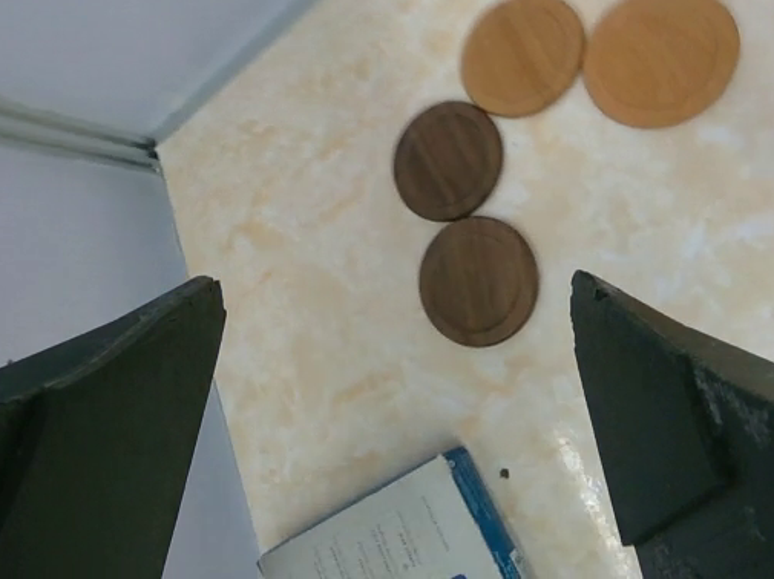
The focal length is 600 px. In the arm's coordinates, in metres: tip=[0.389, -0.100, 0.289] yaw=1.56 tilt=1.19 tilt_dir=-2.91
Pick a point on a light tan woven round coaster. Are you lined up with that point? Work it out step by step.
Light tan woven round coaster: at (662, 54)
Where the gripper would land, going straight down: (625, 334)
Gap right in the picture ≈ 0.042 m
Gap up in the picture ≈ 0.168 m
Picture right, in the arm's axes = (cos(yaw), sin(yaw)) = (cos(1.56), sin(1.56)) = (0.011, 1.000)
Picture up, in the arm's axes = (-sin(yaw), cos(yaw)) = (-1.000, 0.011)
Move = gap right × picture right + gap up × picture up = 0.042 × (0.011, 1.000) + 0.168 × (-1.000, 0.011) = (-0.168, 0.044) m
Target = tip + move = (0.389, -0.100) + (-0.168, 0.044) = (0.221, -0.056) m
Length of the move = √((-0.168)² + 0.044²) = 0.174 m
Lined up (within 0.02 m)? 0.174 ≥ 0.02, so no
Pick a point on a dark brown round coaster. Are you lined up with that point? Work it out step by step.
Dark brown round coaster: at (478, 273)
Where the gripper would land, going straight down: (625, 334)
Gap right in the picture ≈ -0.091 m
Gap up in the picture ≈ 0.045 m
Picture right, in the arm's axes = (cos(yaw), sin(yaw)) = (cos(1.56), sin(1.56)) = (0.011, 1.000)
Picture up, in the arm's axes = (-sin(yaw), cos(yaw)) = (-1.000, 0.011)
Move = gap right × picture right + gap up × picture up = -0.091 × (0.011, 1.000) + 0.045 × (-1.000, 0.011) = (-0.046, -0.091) m
Target = tip + move = (0.389, -0.100) + (-0.046, -0.091) = (0.343, -0.191) m
Length of the move = √((-0.046)² + (-0.091)²) = 0.102 m
Lined up (within 0.02 m)? 0.102 ≥ 0.02, so no
